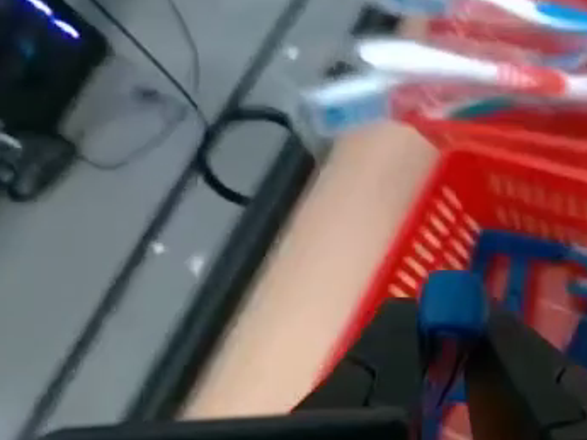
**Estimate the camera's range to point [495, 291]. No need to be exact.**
Point [495, 291] sits about 24 cm away.

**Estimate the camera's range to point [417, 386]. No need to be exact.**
Point [417, 386] sits about 7 cm away.

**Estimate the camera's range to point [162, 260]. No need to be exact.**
Point [162, 260] sits about 164 cm away.

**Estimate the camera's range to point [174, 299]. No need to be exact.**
Point [174, 299] sits about 155 cm away.

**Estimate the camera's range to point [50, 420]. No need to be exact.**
Point [50, 420] sits about 159 cm away.

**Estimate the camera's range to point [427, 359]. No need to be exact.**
Point [427, 359] sits about 7 cm away.

